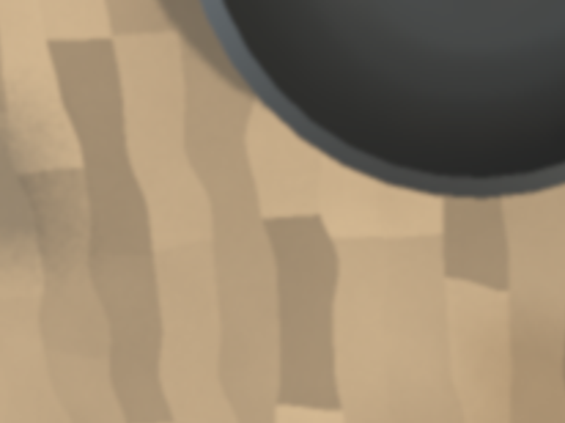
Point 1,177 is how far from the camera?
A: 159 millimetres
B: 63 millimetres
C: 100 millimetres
A
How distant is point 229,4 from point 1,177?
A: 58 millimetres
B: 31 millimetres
A
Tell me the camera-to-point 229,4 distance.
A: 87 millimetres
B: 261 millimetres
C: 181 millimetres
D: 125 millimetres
D
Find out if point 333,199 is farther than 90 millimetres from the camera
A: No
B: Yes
B
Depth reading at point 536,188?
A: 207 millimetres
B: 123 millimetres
B
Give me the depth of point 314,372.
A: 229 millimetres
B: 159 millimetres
B
